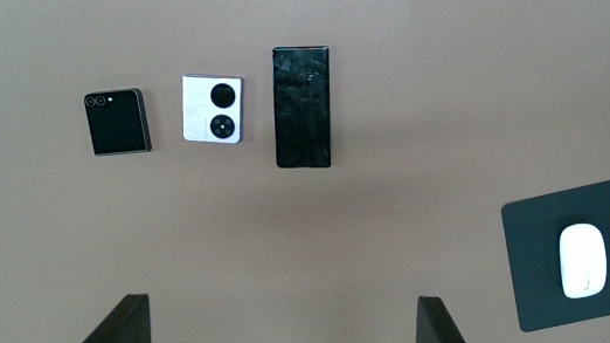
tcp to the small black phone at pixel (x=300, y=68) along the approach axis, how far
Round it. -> 16 inches from the fingertips.
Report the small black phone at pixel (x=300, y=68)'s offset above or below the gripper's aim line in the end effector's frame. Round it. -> Shift 4 inches up.
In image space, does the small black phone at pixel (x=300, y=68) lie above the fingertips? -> Yes.
